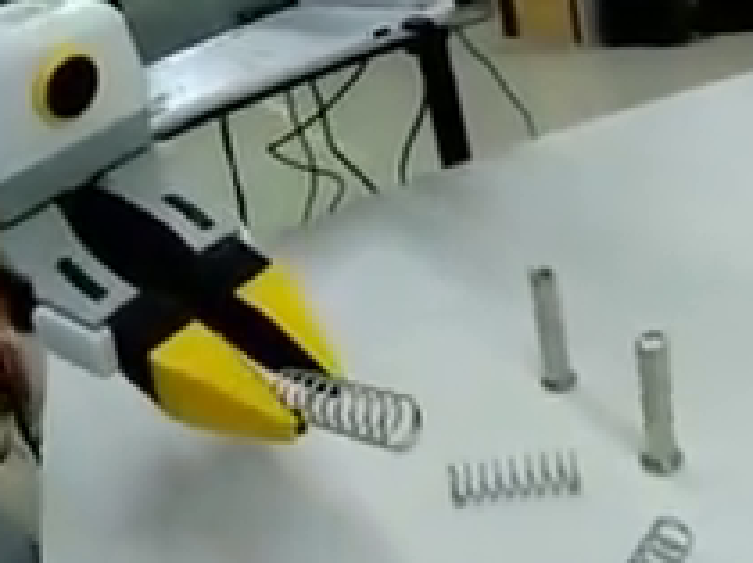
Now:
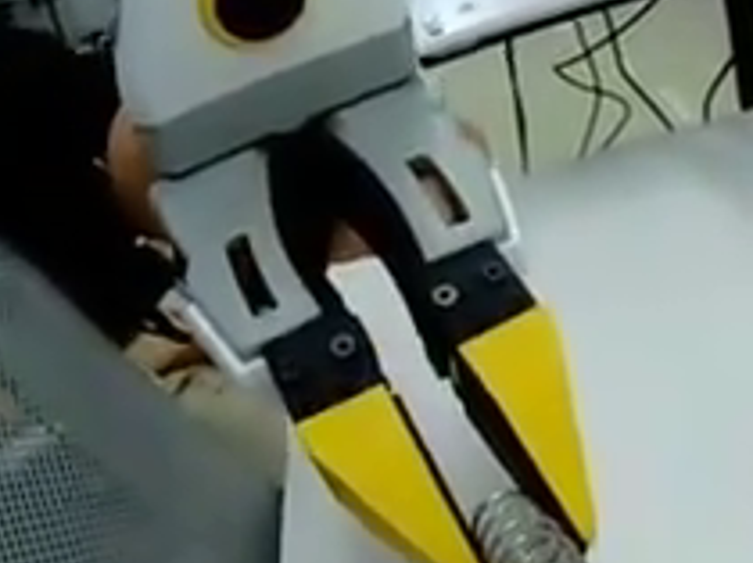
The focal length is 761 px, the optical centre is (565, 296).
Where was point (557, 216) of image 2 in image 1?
hidden
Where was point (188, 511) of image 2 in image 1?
out of view
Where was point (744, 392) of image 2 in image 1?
[428, 406]
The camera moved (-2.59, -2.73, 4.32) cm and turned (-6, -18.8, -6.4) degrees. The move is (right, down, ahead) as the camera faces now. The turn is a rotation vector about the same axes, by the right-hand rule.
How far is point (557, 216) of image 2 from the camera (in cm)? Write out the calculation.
Same point in image 1: hidden, so can't triangulate
Estimated depth ≈ 50.9 cm
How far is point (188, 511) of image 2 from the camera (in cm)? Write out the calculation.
Same point in image 1: out of view, so can't triangulate
Estimated depth ≈ 27.4 cm
